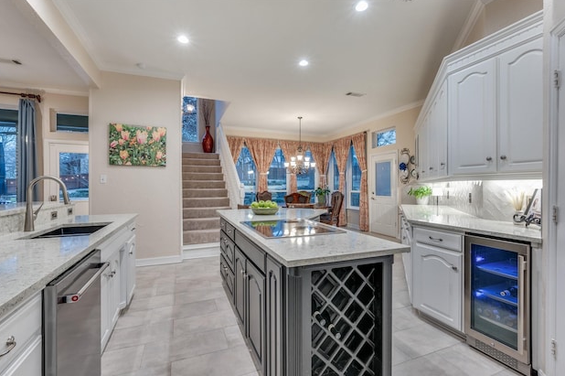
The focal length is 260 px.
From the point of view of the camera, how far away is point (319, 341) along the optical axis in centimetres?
132

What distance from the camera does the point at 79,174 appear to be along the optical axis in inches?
189

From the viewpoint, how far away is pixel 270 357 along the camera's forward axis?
4.67ft

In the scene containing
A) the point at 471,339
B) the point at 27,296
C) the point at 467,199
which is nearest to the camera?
the point at 27,296

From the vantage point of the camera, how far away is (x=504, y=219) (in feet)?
7.48

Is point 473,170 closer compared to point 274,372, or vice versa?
point 274,372

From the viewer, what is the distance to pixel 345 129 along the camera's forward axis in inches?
309

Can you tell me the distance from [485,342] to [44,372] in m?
2.61

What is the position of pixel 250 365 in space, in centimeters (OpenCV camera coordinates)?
(-23, 125, 180)

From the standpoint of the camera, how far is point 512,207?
2.25m

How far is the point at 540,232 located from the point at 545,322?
1.80 ft

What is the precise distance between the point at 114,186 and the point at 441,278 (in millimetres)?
4265

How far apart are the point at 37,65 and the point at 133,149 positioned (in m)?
1.74

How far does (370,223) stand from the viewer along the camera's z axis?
22.6 ft

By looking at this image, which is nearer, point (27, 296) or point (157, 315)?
point (27, 296)

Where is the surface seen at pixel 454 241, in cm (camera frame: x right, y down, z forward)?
(138, 43, 207)

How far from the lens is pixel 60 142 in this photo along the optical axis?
4.52 m

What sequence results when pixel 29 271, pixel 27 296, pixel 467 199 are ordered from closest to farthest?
1. pixel 27 296
2. pixel 29 271
3. pixel 467 199

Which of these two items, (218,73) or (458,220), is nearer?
(458,220)

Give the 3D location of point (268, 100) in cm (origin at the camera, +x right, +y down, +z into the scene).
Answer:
(-30, -181, 531)

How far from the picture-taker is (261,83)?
4457 millimetres

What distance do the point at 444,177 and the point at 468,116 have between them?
2.13ft

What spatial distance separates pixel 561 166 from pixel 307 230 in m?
1.46
